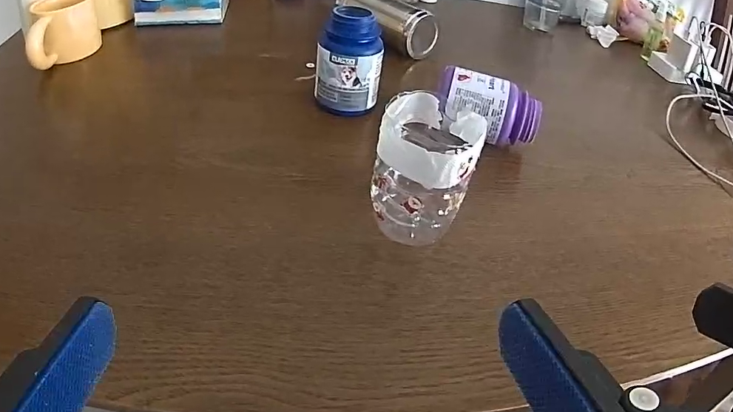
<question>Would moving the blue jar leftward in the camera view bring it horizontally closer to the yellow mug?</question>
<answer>Yes</answer>
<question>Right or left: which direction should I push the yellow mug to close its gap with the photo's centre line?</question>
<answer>Right</answer>
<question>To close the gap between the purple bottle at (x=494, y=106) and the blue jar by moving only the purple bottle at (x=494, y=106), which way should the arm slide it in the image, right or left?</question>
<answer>Left</answer>
